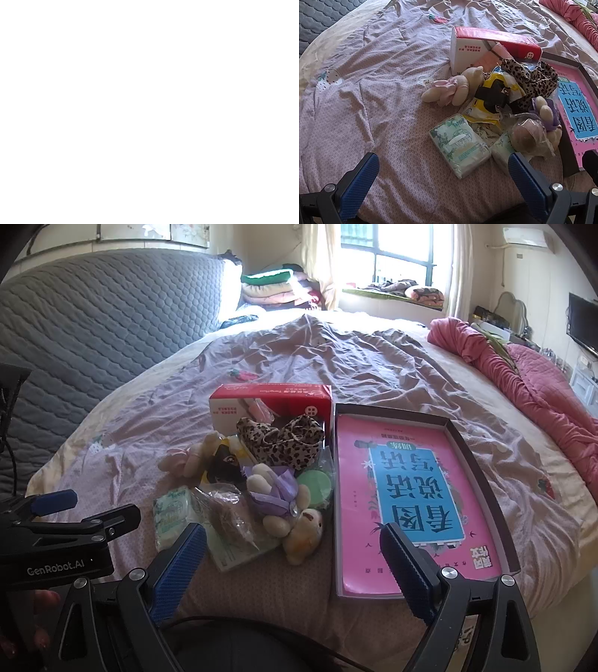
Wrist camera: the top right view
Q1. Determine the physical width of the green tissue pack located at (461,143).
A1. About 53 mm, judging by the image.

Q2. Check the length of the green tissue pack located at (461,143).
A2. Estimated 76 mm.

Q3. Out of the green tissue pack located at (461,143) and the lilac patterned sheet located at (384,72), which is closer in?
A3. The green tissue pack is closest.

